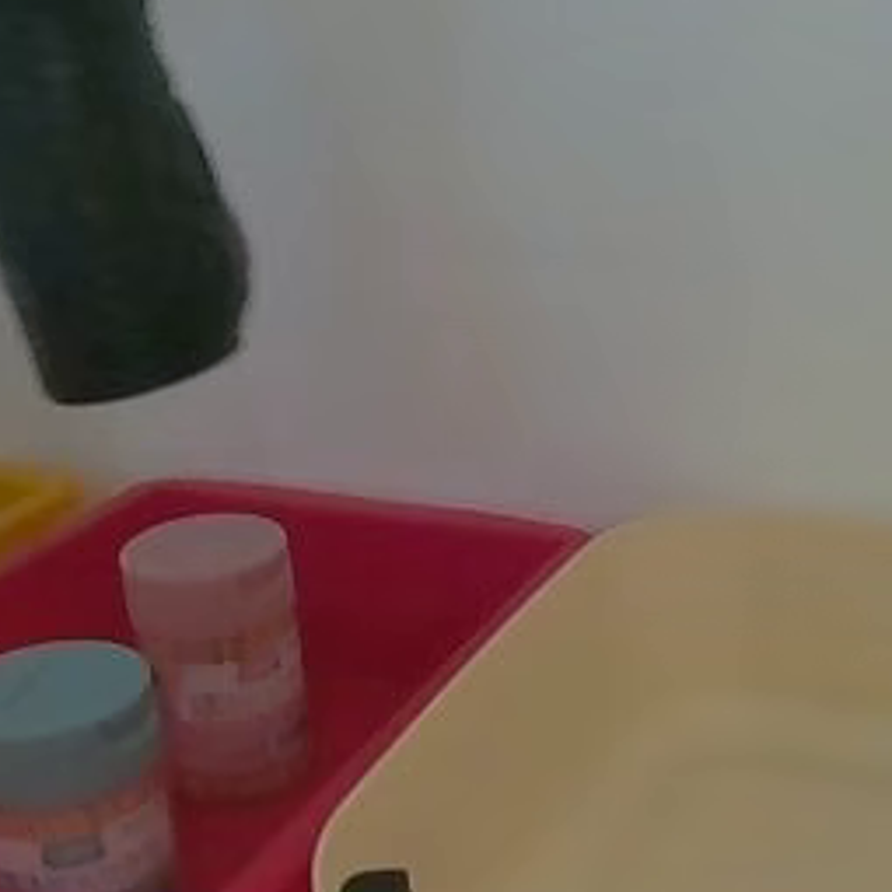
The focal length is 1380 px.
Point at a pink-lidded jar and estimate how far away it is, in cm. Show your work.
Pixel: (204, 575)
Edge pixels: (196, 516), (252, 797)
Size in pixels = √((252 - 196)² + (797 - 516)²) = 287 px
Physical size ≈ 8.9 cm
Depth = focal length × physical size / size in pixels = 1380 × 8.9 / 287 = 42.8 cm
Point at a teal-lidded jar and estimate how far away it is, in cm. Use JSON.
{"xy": [57, 722], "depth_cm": 32.0}
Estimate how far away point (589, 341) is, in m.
0.451
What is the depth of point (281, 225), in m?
0.462
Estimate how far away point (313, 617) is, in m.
0.496
